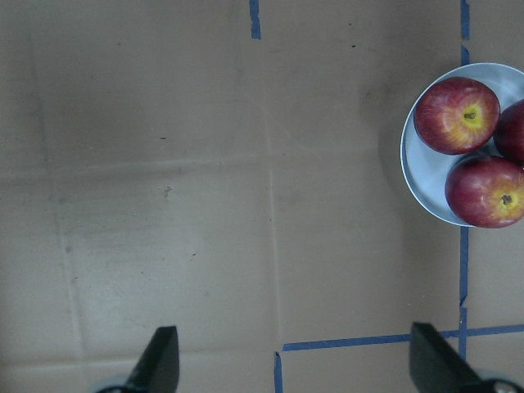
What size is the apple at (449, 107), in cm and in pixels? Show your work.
Real size ≈ 7.8 cm
Edge pixels: (429, 87), (484, 142)
Size in the image = √((484 - 429)² + (142 - 87)²) = 78 px
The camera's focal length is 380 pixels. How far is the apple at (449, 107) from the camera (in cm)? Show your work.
Distance from the camera = focal length · real size / size in the image = 380 · 7.8 / 78 = 38.0 cm
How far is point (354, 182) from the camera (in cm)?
44.8
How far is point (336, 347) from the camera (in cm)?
47.6
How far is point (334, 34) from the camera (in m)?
0.423
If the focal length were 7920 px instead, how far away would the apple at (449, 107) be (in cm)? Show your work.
Distance from the camera = focal length · real size / size in the image = 7920 · 7.8 / 78 = 792.0 cm
